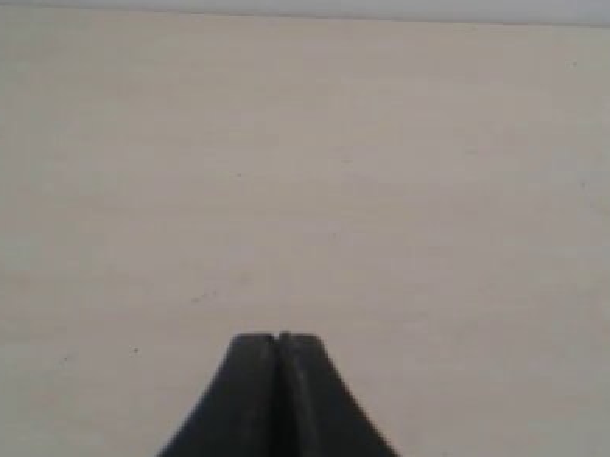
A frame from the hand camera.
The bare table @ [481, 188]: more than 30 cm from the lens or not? yep
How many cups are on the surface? None.
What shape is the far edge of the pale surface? It is a nearly straight line.
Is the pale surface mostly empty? Yes, it is mostly empty apart from small specks.
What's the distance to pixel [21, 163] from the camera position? 46.2 cm
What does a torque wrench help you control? How tightly a bolt is turned.
